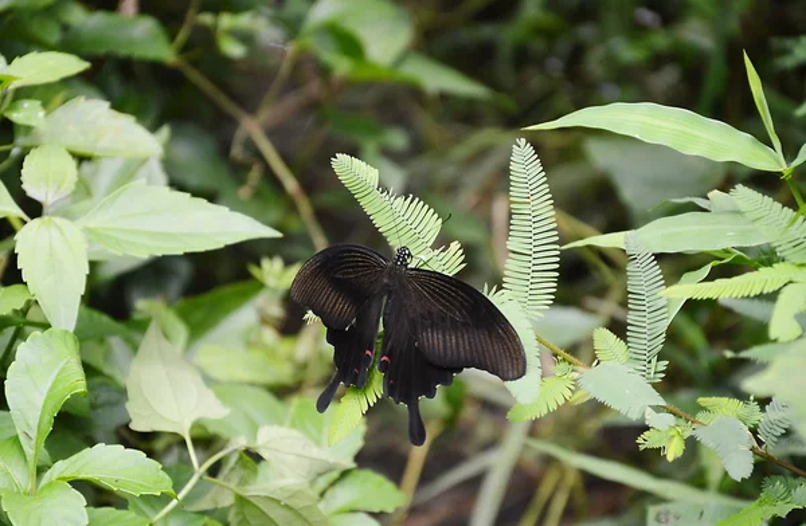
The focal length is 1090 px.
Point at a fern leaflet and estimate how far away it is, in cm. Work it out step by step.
Pixel: (531, 234)
Edge pixels: (524, 140), (535, 317)
Size in the image = sqrt((535 - 524)^2 + (317 - 140)^2) = 177 px
Actual size: about 8.0 cm
Depth = focal length * actual size / size in the image = 1090 * 8.0 / 177 = 49.3 cm
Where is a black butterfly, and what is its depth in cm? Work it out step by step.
Pixel: (410, 325)
Edge pixels: (294, 282), (523, 373)
Size in the image = sqrt((523 - 294)^2 + (373 - 282)^2) = 246 px
Actual size: about 10.8 cm
Depth = focal length * actual size / size in the image = 1090 * 10.8 / 246 = 47.9 cm
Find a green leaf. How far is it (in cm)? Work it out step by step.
Pixel: (673, 132)
Edge pixels: (531, 126), (781, 161)
Size in the image = sqrt((781 - 531)^2 + (161 - 126)^2) = 252 px
Actual size: about 11.9 cm
Depth = focal length * actual size / size in the image = 1090 * 11.9 / 252 = 51.5 cm
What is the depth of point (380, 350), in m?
0.488
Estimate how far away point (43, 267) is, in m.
0.517
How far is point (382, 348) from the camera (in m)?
0.483
